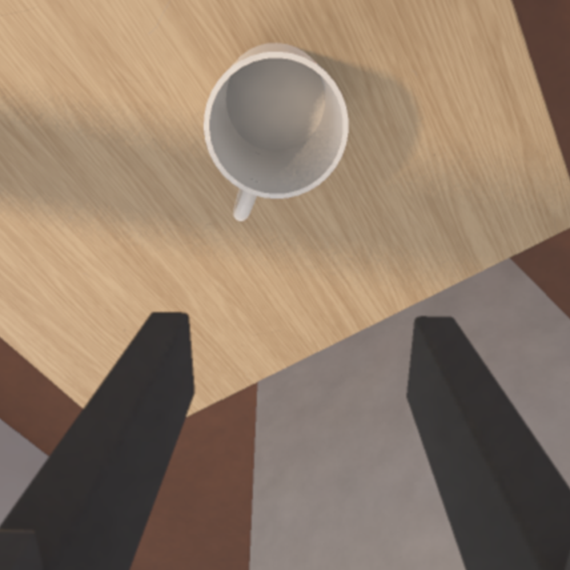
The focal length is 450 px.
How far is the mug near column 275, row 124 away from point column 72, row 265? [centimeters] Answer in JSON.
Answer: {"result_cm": 23.1}
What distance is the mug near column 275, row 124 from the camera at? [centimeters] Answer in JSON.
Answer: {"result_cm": 35.7}
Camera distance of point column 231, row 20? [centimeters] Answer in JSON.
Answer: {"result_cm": 32.1}
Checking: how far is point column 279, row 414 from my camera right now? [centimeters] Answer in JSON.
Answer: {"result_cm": 88.0}
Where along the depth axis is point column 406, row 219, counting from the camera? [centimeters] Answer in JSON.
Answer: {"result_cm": 40.7}
